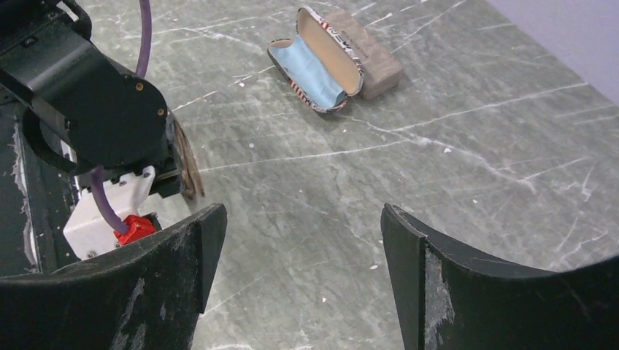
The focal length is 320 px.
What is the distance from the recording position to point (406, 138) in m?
0.438

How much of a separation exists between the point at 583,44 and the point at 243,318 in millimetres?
594

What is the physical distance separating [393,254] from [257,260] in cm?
27.6

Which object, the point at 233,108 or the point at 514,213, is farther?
the point at 233,108

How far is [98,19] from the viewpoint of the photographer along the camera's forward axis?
0.571m

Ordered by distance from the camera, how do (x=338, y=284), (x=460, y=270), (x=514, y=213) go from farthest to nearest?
(x=514, y=213) → (x=338, y=284) → (x=460, y=270)

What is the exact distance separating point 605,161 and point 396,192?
11.07 inches

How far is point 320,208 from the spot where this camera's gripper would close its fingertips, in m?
0.250

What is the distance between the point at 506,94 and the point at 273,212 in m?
0.381

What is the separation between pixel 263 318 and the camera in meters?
0.345

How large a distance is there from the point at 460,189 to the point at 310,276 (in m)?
0.217

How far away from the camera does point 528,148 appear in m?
0.425

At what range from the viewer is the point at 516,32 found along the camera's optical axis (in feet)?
1.700

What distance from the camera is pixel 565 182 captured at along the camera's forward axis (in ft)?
1.317

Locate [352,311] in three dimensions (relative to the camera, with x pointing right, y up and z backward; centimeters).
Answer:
(4.1, -15.1, -34.5)

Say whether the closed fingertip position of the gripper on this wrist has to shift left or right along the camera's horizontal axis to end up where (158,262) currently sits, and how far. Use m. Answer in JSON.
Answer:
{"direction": "left", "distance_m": 0.038}

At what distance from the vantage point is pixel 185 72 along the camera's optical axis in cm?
50.6

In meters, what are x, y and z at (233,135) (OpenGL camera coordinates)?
(-0.116, 0.053, -0.450)

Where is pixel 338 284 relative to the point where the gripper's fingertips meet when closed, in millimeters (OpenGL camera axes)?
(32, -107, -209)

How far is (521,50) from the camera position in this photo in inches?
19.71

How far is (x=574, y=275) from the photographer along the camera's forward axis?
4.1 cm

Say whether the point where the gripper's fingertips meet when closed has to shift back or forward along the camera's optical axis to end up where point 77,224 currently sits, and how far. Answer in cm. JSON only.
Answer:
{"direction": "forward", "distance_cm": 7.5}

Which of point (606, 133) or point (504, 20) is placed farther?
point (504, 20)

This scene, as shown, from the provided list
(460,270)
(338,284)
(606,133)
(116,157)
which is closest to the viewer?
(460,270)

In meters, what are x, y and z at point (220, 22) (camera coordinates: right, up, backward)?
(-0.167, 0.265, -0.554)

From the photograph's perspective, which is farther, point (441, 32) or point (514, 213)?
point (441, 32)

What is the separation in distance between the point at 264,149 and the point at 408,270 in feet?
1.158
